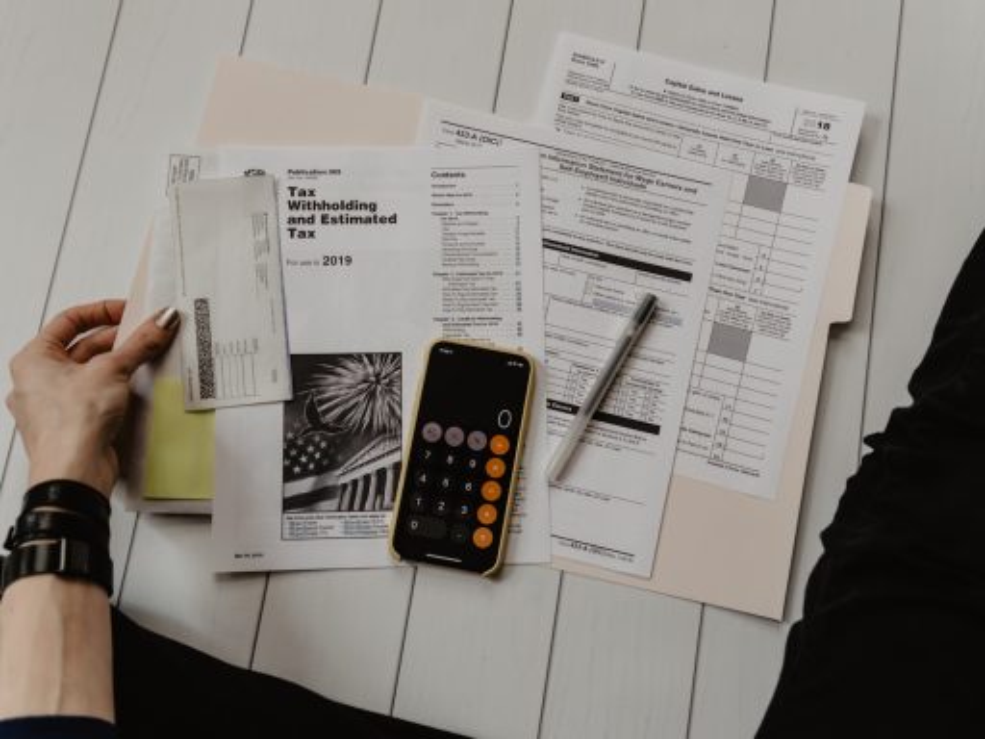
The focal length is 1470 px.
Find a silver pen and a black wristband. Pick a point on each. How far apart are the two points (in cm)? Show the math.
Silver pen: at (601, 383), depth ≈ 95.3 cm
Black wristband: at (68, 499), depth ≈ 88.4 cm
Gap in the image plane ≈ 33.3 cm
Depth gap = 95.3 − 88.4 = 6.9 cm
Straight-line distance = √(gap in the image plane² + depth gap²) = √(33.3² + 6.9²) = 34.0 cm
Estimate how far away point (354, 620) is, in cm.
94.0
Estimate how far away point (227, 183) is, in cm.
96.5
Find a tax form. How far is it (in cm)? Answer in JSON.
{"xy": [589, 312], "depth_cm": 96.6}
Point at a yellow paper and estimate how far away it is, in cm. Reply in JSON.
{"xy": [177, 447], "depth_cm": 94.4}
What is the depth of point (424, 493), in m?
0.942
